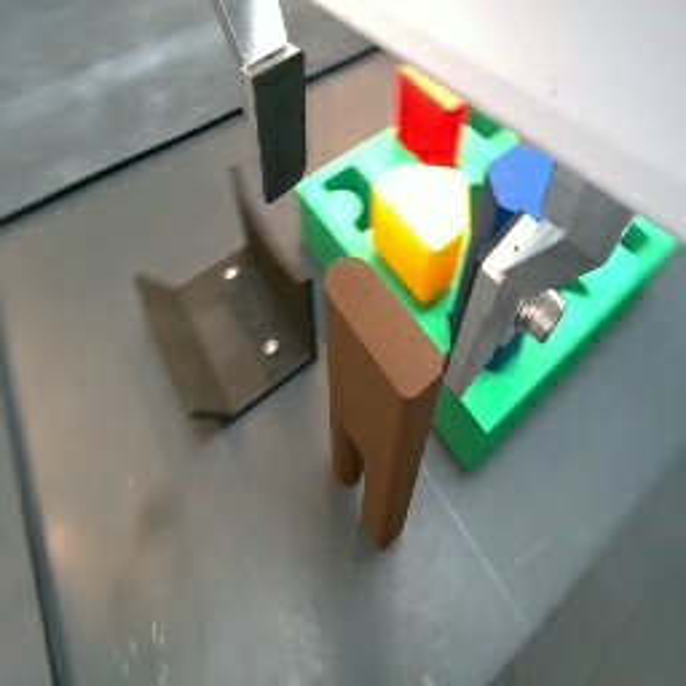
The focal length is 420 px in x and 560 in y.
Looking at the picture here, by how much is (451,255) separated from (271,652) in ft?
0.734

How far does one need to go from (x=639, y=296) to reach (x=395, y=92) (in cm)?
32.8

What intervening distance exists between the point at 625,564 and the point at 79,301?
45.7 cm

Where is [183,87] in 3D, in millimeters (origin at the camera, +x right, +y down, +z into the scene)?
(-177, -227, 487)

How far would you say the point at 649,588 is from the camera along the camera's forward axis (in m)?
0.240

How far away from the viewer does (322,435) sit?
1.059 ft

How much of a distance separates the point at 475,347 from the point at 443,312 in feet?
0.634

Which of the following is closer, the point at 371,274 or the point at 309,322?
the point at 371,274

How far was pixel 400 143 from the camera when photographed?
402mm

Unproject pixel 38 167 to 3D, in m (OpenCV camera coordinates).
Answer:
(-0.313, -0.141, 0.438)

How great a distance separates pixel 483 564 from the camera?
0.279 m

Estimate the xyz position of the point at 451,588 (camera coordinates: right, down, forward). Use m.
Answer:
(0.076, 0.119, 0.273)

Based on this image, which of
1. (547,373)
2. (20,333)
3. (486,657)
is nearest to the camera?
(486,657)

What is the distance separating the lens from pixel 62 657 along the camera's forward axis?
25.8 centimetres

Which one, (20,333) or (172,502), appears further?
(20,333)

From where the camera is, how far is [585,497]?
298 mm

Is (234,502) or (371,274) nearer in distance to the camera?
(371,274)

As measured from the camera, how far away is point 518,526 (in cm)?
28.9

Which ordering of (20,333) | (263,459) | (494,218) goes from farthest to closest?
(20,333) → (263,459) → (494,218)

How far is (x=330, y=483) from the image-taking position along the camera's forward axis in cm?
30.6

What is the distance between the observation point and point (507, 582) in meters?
0.273

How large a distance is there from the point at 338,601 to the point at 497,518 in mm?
118

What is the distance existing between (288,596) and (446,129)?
298mm
